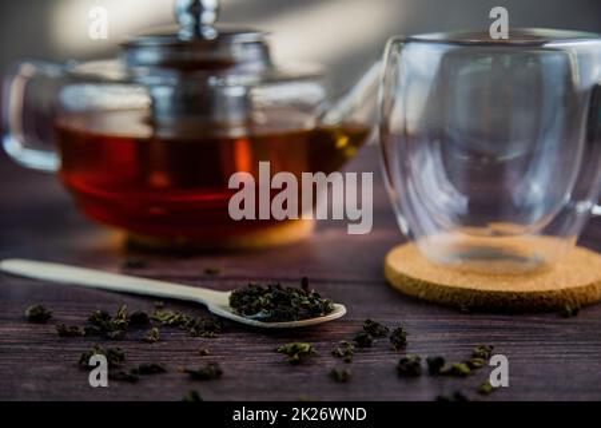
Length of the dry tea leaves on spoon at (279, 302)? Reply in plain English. Approximately 4.2 cm.
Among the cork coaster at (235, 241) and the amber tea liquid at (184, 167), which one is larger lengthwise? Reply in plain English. my pick is the amber tea liquid
